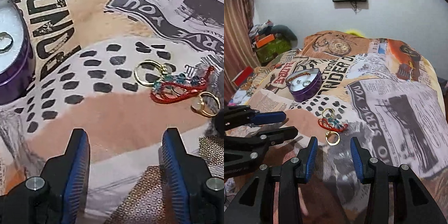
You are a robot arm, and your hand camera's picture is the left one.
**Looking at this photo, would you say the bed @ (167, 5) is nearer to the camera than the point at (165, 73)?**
No.

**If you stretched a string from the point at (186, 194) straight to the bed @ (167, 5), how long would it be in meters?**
The direct distance between the point at (186, 194) and the bed @ (167, 5) works out to 0.211 meters.

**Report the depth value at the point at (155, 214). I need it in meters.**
The range from the camera to the point at (155, 214) is 0.115 meters.

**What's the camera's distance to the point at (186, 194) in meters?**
From where the picture was taken, the point at (186, 194) is about 0.080 meters away.

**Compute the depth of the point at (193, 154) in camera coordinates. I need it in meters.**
The distance between the lens and the point at (193, 154) is 0.138 meters.

